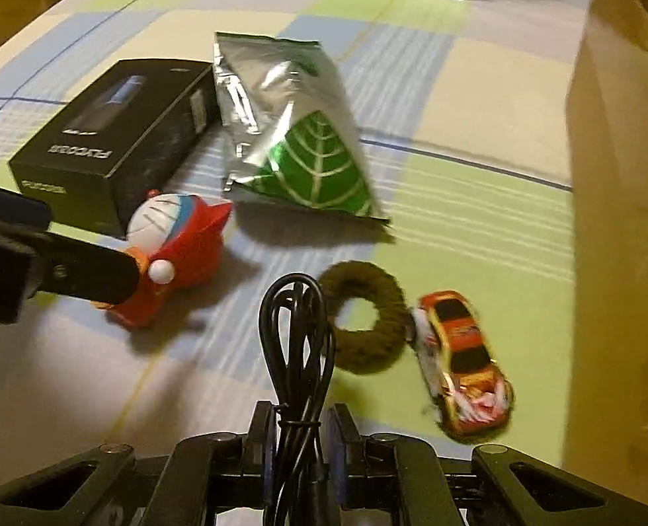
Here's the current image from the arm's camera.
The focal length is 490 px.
**Question:** Using depth, how far is the orange toy car at pixel (461, 359) from the point at (215, 271)?
**Answer:** 0.124 m

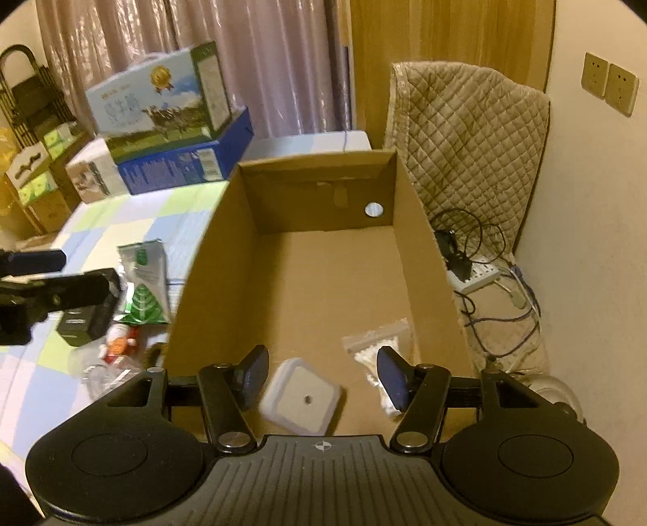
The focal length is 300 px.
**Question:** Using depth, how far is the point at (317, 514) from the box at pixel (210, 259)?
**Answer:** 0.280 m

